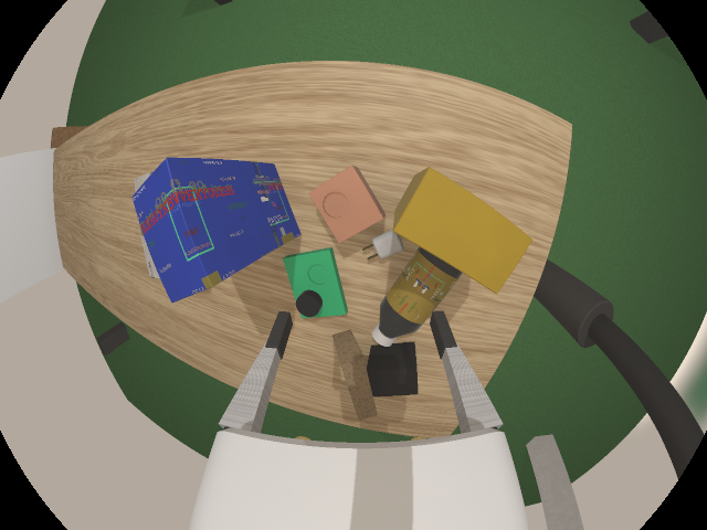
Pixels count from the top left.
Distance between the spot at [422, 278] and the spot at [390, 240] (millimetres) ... 59
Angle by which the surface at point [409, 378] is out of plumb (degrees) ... 90
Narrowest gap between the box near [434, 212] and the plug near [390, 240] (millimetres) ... 18
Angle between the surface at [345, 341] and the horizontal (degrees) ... 90
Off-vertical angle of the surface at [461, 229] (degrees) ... 90
